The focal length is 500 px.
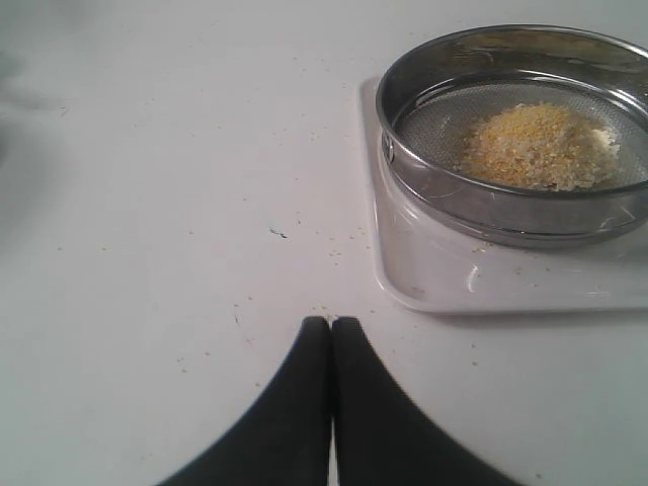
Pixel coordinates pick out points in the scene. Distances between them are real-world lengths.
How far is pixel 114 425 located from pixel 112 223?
0.479 feet

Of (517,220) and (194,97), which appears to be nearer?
(517,220)

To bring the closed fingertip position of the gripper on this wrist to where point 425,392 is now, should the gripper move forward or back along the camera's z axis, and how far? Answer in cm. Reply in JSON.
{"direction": "forward", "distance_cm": 12.5}

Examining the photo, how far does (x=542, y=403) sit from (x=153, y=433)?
18.3cm

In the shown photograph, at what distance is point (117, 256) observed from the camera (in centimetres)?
31.7

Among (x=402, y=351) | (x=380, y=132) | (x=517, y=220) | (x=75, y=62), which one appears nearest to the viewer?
(x=402, y=351)

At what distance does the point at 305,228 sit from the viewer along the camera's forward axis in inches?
12.96

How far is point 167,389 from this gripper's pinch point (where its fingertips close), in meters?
0.161

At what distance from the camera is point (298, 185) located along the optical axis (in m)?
0.361

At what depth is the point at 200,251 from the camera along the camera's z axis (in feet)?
1.040

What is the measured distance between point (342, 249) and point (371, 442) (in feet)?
0.808

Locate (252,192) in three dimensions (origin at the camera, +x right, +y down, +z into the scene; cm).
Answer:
(-5.0, -2.0, 35.8)

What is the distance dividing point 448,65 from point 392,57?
96 millimetres

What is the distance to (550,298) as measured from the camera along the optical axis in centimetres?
27.9

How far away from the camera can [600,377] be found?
247 millimetres

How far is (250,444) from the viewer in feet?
0.223

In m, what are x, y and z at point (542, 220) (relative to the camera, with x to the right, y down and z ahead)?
(0.122, 0.000, 0.280)

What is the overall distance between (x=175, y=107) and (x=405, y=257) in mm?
260

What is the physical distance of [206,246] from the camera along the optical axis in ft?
1.051

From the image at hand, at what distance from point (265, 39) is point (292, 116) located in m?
0.155

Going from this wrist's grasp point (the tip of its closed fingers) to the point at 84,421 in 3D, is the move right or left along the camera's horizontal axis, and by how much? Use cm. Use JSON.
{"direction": "left", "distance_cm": 11.5}

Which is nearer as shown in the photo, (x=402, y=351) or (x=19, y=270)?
(x=402, y=351)

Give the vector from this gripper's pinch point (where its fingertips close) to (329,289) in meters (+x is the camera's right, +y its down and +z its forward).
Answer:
(0.003, 0.008, 0.172)

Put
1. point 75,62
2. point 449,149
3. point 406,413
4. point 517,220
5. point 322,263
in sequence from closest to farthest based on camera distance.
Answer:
point 406,413, point 517,220, point 322,263, point 449,149, point 75,62

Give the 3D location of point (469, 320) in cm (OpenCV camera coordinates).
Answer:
(8.0, 5.5, 27.4)

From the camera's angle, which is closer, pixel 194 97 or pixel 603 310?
pixel 603 310

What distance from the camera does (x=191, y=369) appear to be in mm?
257
